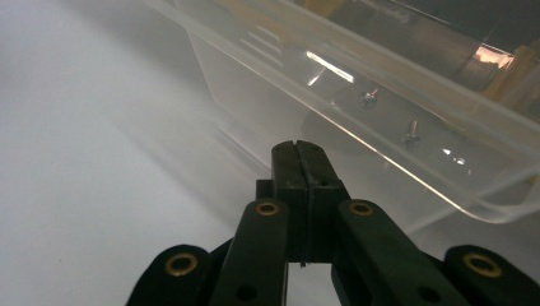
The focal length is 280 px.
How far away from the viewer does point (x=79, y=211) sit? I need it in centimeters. Maybe 15.0 cm.
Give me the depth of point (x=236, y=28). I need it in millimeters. The depth is 215 mm.
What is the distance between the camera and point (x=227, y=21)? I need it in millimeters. That's 221 mm.
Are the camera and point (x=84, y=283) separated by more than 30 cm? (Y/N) N
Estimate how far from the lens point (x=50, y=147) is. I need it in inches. Approximately 6.7 in.
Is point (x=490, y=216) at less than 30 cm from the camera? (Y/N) Y
